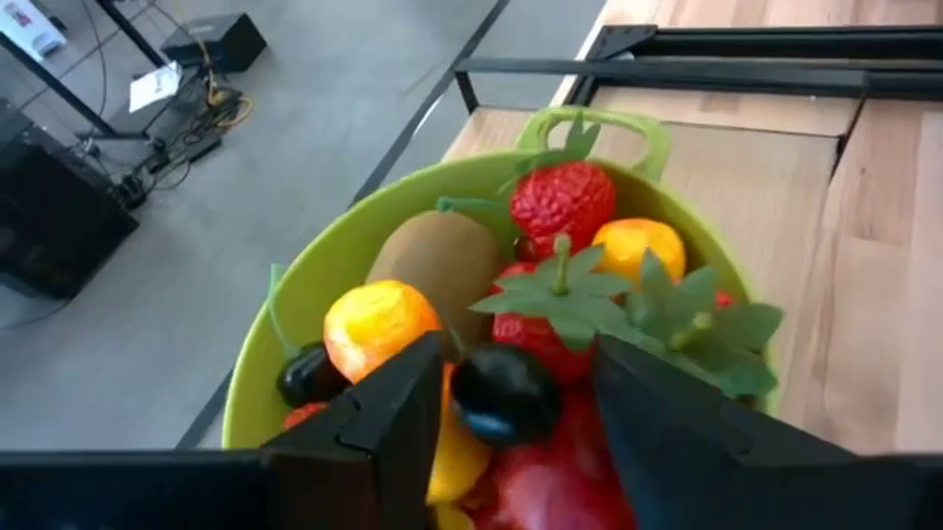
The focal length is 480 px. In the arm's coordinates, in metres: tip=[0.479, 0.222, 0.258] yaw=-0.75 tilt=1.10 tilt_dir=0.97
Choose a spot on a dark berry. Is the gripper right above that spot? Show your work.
Dark berry: at (504, 395)
Going straight down, the gripper lands at: (519, 352)
Error right in the picture: about -0.003 m
Error up in the picture: about -0.013 m
Picture right, in the arm's axes = (cos(yaw), sin(yaw)) = (cos(-0.75), sin(-0.75)) = (0.732, -0.682)
Picture up, in the arm's axes = (-sin(yaw), cos(yaw)) = (0.682, 0.732)
Move = error right * picture right + error up * picture up = -0.003 * (0.732, -0.682) + (-0.013) * (0.682, 0.732) = (-0.011, -0.007) m
Goal = tip + move = (0.479, 0.222) + (-0.011, -0.007) = (0.468, 0.215) m
Distance to move = sqrt((-0.011)^2 + (-0.007)^2) = 0.013 m
Lined up (within 0.02 m)? 0.013 < 0.02, so yes
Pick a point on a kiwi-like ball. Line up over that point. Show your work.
Kiwi-like ball: at (435, 265)
Going straight down, the gripper lands at: (519, 352)
Error right in the picture: about -0.027 m
Error up in the picture: about 0.043 m
Picture right, in the arm's axes = (cos(yaw), sin(yaw)) = (cos(-0.75), sin(-0.75)) = (0.732, -0.682)
Picture up, in the arm's axes = (-sin(yaw), cos(yaw)) = (0.682, 0.732)
Move = error right * picture right + error up * picture up = -0.027 * (0.732, -0.682) + 0.043 * (0.682, 0.732) = (0.010, 0.050) m
Goal = tip + move = (0.479, 0.222) + (0.010, 0.050) = (0.489, 0.272) m
Distance to move = sqrt(0.010^2 + 0.050^2) = 0.051 m
Already lined up (within 0.02 m)? 0.051 >= 0.02, so no
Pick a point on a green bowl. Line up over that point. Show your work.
Green bowl: at (302, 309)
Going straight down, the gripper lands at: (519, 352)
Error right in the picture: about -0.079 m
Error up in the picture: about 0.041 m
Picture right, in the arm's axes = (cos(yaw), sin(yaw)) = (cos(-0.75), sin(-0.75)) = (0.732, -0.682)
Picture up, in the arm's axes = (-sin(yaw), cos(yaw)) = (0.682, 0.732)
Move = error right * picture right + error up * picture up = -0.079 * (0.732, -0.682) + 0.041 * (0.682, 0.732) = (-0.030, 0.084) m
Goal = tip + move = (0.479, 0.222) + (-0.030, 0.084) = (0.449, 0.306) m
Distance to move = sqrt((-0.030)^2 + 0.084^2) = 0.089 m
Already lined up (within 0.02 m)? 0.089 >= 0.02, so no
